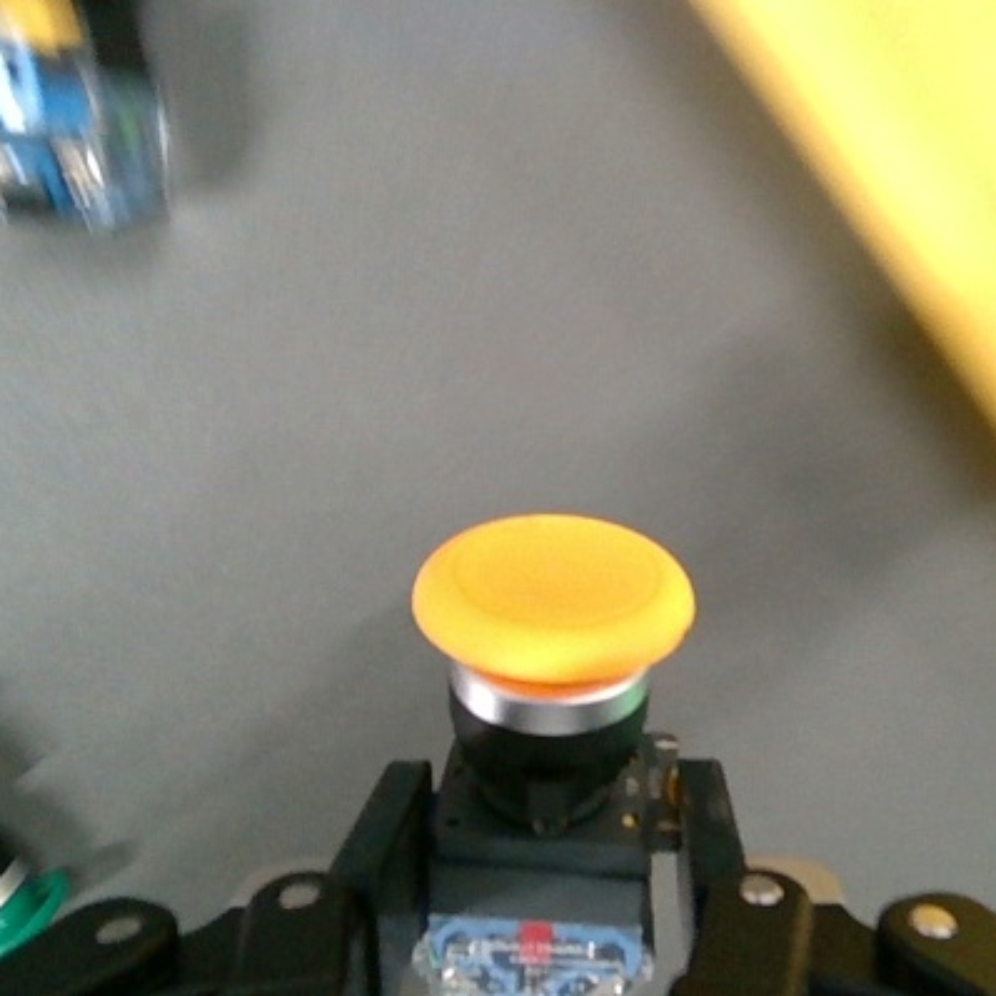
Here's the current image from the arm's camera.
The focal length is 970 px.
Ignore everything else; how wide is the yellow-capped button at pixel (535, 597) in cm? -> ~3.9 centimeters
